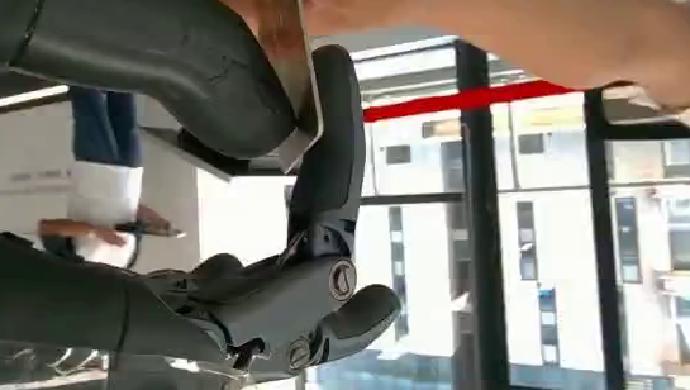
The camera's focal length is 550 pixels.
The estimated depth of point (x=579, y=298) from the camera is 328cm.
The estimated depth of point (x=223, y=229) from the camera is 311cm.
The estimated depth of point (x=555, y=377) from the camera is 329cm.
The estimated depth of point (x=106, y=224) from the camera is 244cm.
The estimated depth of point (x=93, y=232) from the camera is 238cm.
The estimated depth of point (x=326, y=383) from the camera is 400cm.
